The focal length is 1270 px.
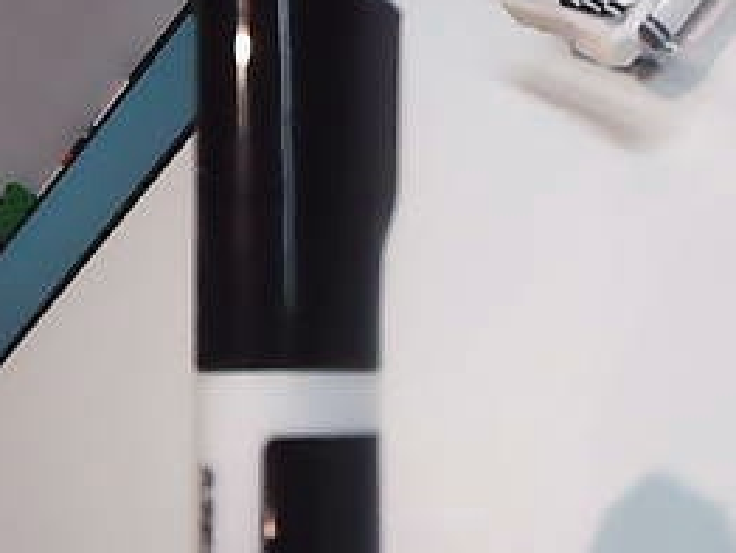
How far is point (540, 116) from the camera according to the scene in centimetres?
43.0

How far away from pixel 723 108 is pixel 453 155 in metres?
0.134

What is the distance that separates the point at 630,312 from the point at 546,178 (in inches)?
3.45

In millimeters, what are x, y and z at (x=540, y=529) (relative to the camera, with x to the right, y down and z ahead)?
(41, 60, 301)

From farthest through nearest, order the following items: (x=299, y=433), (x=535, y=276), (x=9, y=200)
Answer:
(x=9, y=200), (x=535, y=276), (x=299, y=433)

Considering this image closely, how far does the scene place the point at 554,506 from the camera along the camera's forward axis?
0.301 metres

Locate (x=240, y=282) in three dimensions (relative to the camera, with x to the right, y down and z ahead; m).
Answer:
(-0.010, 0.000, 0.098)

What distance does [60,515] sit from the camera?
555 millimetres

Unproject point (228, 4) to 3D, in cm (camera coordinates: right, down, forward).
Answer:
(-1.0, -2.0, 9.6)

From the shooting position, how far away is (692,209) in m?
0.331

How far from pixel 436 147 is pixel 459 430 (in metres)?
0.157

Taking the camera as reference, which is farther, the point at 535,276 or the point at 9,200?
the point at 9,200

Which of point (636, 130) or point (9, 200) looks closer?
point (636, 130)

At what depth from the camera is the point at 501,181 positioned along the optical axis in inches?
16.67

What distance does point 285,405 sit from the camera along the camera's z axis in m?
0.098

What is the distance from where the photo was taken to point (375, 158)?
9.8 cm

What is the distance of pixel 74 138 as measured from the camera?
7.982ft

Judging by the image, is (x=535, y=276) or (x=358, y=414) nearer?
(x=358, y=414)

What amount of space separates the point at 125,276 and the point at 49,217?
205.5cm

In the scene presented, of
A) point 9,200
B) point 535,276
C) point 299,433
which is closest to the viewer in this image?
point 299,433

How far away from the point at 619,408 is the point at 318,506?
0.217 meters

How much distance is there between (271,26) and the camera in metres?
0.094

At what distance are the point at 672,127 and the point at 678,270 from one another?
59mm
